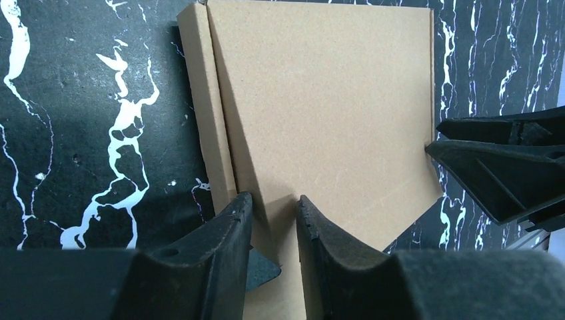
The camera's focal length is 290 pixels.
Compared with the jaws, the cardboard at (314, 89) is off to the right.
Depth-wise, along the approach, the cardboard at (314, 89) lies in front of the fingers by 5.4 centimetres.
